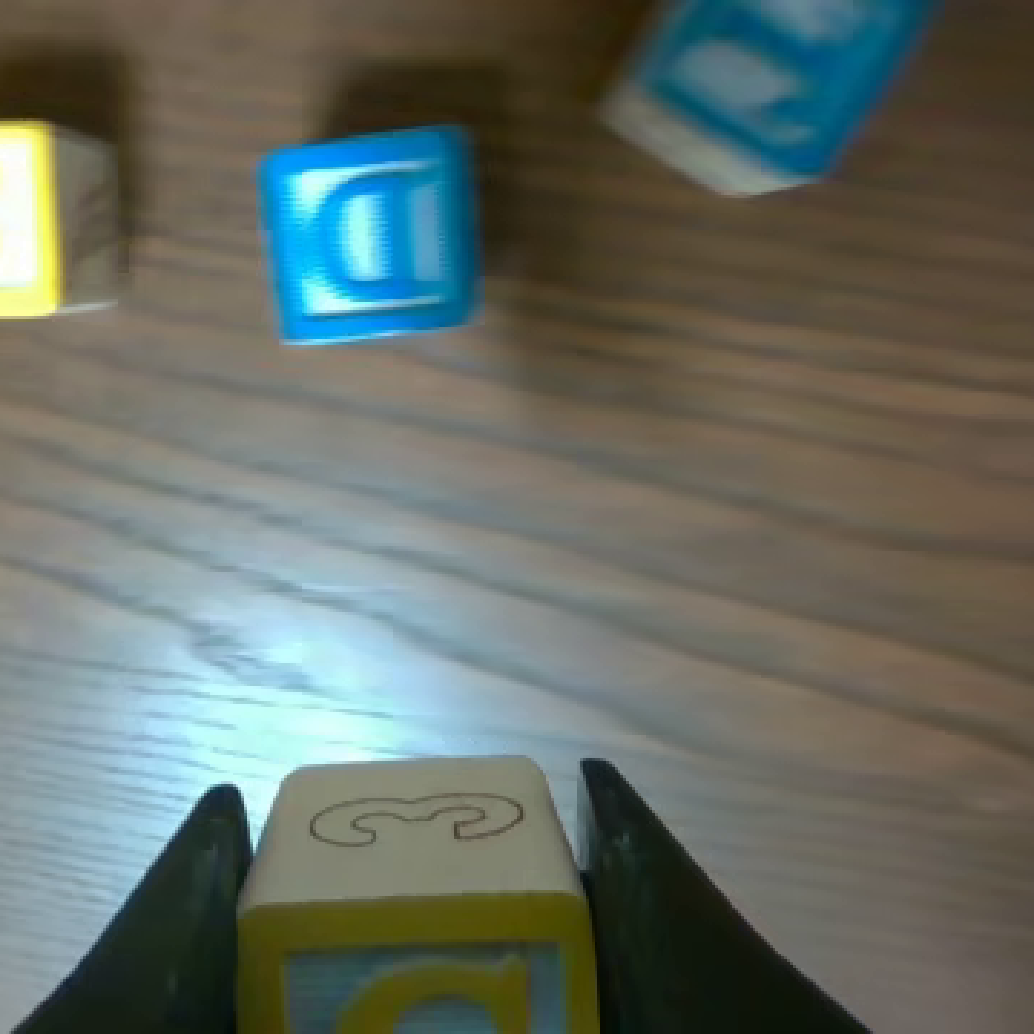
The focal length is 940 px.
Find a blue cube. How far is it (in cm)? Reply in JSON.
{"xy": [366, 196], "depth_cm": 14.5}
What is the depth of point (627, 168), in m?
0.17
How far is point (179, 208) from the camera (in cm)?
17.7
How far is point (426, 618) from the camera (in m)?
0.19
